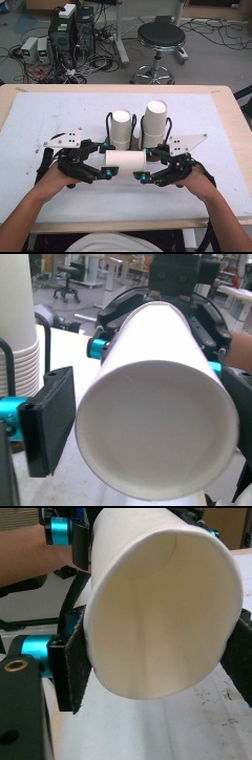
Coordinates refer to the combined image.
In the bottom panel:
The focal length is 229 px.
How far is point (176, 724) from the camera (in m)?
0.212
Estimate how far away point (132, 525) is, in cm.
8.5
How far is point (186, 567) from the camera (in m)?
0.129
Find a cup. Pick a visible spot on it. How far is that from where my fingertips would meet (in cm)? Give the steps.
Where the fingertips would meet: at (155, 647), depth ≈ 11.2 cm
Cup: at (162, 613), depth ≈ 14.8 cm
Forward = object depth − fingertip depth = 14.8 − 11.2 = 3.6 cm
Right of the fingertips ≈ 0.7 cm
Down from the fingertips ≈ -2.0 cm
Distance = √(forward² + right² + down²) = √(3.6² + 0.7² + (-2.0)²) = 4.2 cm
